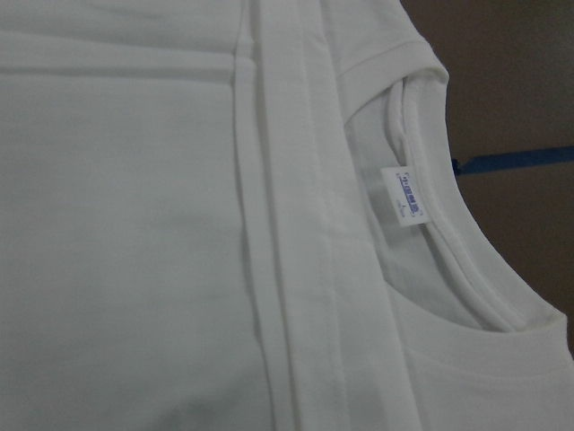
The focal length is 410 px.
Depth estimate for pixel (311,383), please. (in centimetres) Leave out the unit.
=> 16.2
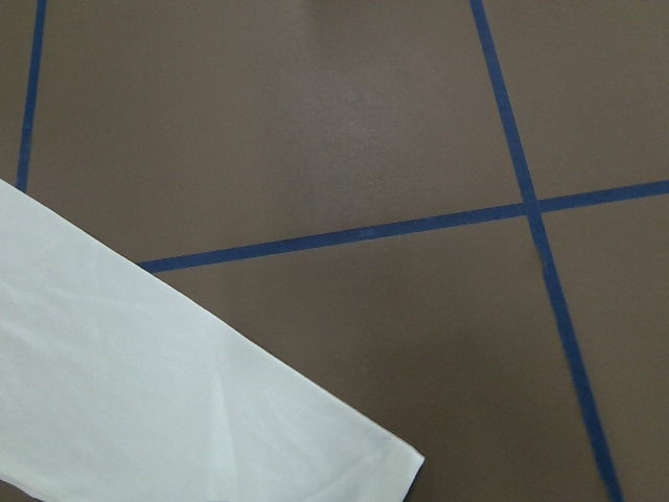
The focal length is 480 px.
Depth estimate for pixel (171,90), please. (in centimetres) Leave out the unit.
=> 41.6
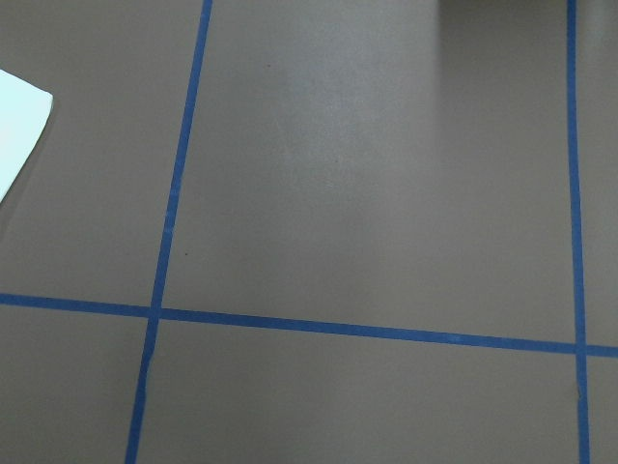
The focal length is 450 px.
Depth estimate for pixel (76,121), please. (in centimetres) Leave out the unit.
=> 45.0
